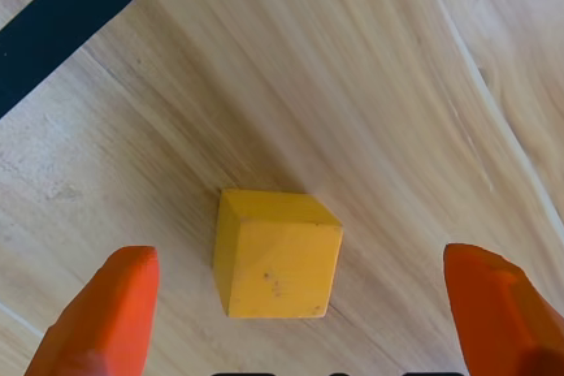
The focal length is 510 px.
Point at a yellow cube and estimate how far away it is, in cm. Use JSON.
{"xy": [276, 253], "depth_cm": 18.7}
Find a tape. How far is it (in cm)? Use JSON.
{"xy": [9, 53], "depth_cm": 17.4}
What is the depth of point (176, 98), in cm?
19.5
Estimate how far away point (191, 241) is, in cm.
21.8
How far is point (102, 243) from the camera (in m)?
0.21
